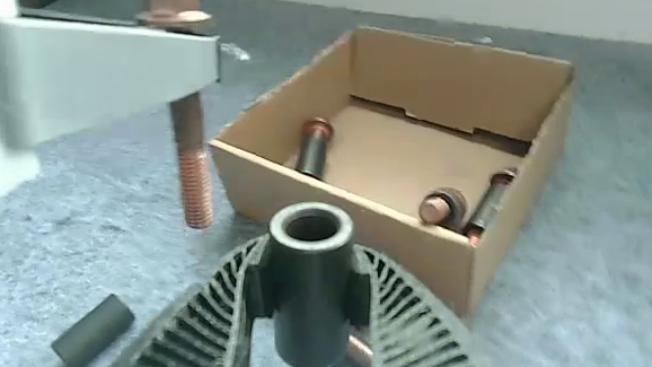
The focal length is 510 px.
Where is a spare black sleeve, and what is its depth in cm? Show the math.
Location: (93, 329)
Edges: (81, 318), (106, 348)
Span in the image = √((106 - 81)² + (348 - 318)²) = 39 px
Physical span ≈ 1.8 cm
Distance from the camera = focal length · physical span / span in the image = 510 · 1.8 / 39 = 23.5 cm
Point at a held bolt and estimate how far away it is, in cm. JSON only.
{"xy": [190, 150], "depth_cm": 16.0}
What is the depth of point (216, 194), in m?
0.322
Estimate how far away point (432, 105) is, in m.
0.341
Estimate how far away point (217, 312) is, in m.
0.096
